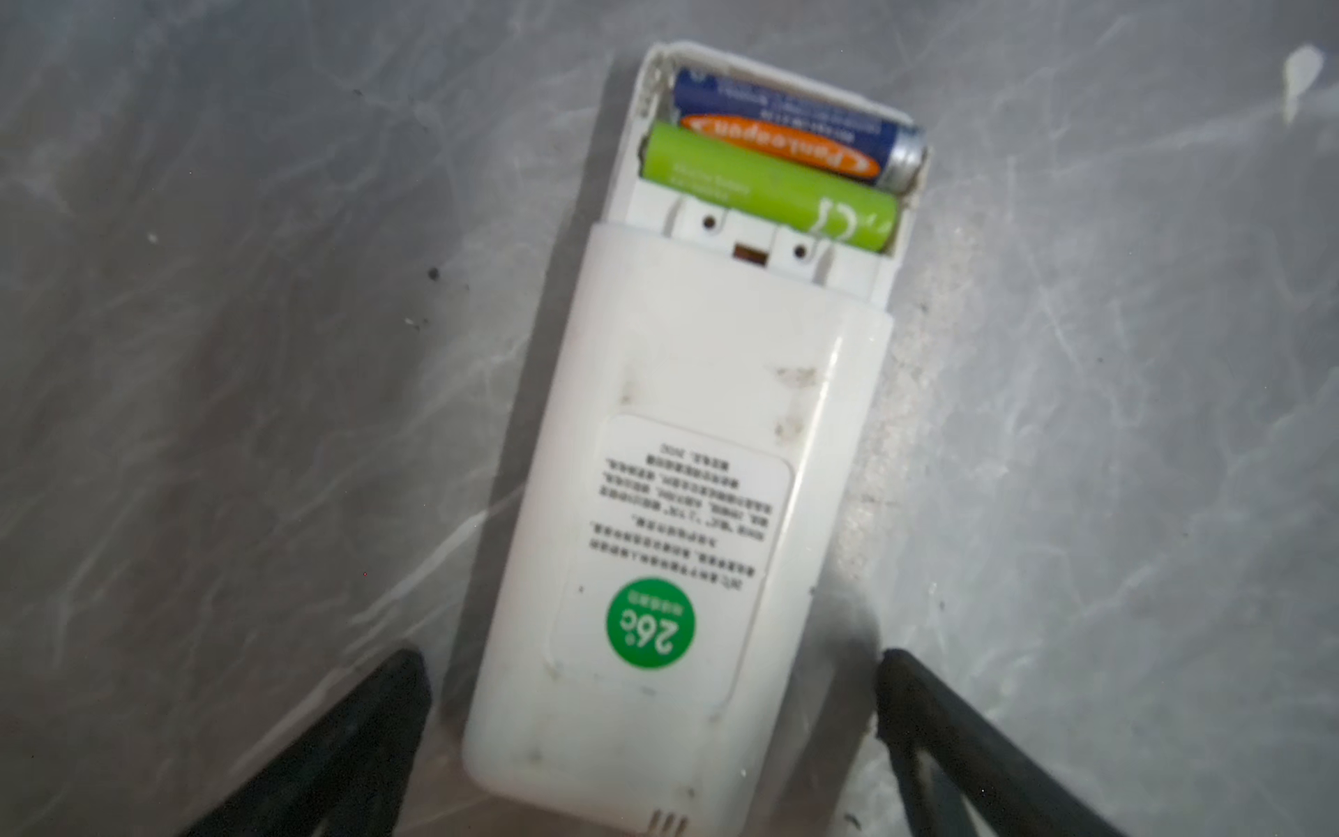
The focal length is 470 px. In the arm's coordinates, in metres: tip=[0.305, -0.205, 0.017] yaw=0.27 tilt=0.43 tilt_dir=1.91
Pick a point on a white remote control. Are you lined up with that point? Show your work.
White remote control: pixel (681, 522)
Going straight down, the gripper lands at: (649, 682)
Offset right in the picture ≈ 0.005 m
Offset up in the picture ≈ 0.034 m
Picture right, in the arm's axes = (cos(yaw), sin(yaw)) = (cos(0.27), sin(0.27)) = (0.964, 0.267)
Picture up, in the arm's axes = (-sin(yaw), cos(yaw)) = (-0.267, 0.964)
Move = offset right * picture right + offset up * picture up = 0.005 * (0.964, 0.267) + 0.034 * (-0.267, 0.964) = (-0.004, 0.034) m
New position = tip + move = (0.305, -0.205) + (-0.004, 0.034) = (0.301, -0.171) m
Distance to move = sqrt((-0.004)^2 + 0.034^2) = 0.034 m
Lined up (within 0.02 m)? 0.034 >= 0.02, so no
